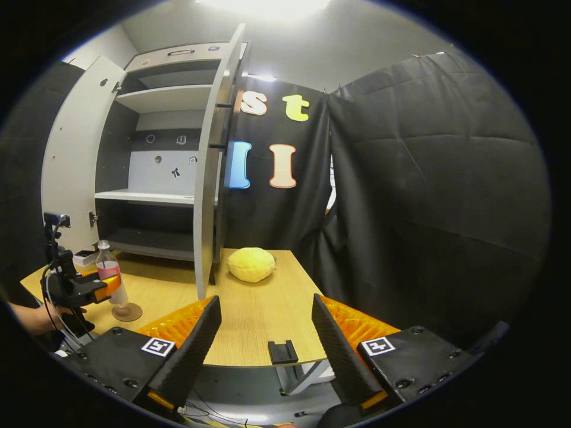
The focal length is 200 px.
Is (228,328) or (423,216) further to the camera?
(423,216)

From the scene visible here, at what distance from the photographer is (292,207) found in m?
1.120

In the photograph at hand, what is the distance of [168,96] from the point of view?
0.469 m

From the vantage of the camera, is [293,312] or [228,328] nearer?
[228,328]

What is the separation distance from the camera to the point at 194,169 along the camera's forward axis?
709 millimetres

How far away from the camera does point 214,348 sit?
0.331m

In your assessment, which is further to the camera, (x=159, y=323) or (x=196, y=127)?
(x=196, y=127)

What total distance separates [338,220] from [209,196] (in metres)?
0.826

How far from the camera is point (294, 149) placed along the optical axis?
1070 mm

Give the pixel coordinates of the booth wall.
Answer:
[437,196]

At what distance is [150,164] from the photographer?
64.0cm

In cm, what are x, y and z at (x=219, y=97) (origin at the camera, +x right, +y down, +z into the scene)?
(-12.2, -26.4, 29.3)

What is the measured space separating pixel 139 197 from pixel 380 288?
1.026m

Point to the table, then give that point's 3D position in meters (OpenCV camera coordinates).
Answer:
(253,327), at (-0.084, 0.370, 0.449)

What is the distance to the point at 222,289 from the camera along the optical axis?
0.606 m

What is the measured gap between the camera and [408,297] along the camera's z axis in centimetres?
59.0

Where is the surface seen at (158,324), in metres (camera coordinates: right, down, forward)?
(-0.077, 0.079, 0.079)

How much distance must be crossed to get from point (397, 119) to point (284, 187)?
741 mm

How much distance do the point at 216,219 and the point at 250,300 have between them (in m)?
0.334
